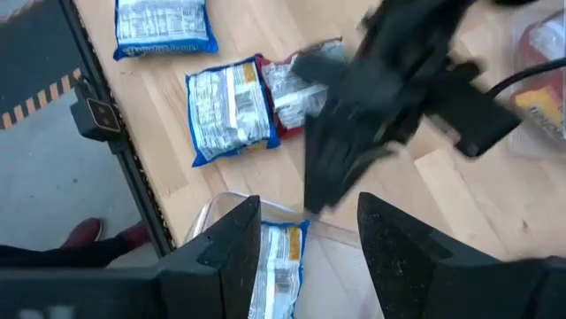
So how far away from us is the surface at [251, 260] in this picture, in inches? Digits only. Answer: 3.3
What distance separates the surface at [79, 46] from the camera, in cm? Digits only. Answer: 42.5
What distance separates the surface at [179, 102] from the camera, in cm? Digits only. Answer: 40.5
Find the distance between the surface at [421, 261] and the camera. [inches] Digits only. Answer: 2.6
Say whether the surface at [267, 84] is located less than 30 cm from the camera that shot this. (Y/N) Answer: N
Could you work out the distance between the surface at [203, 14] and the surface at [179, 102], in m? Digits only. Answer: 0.124
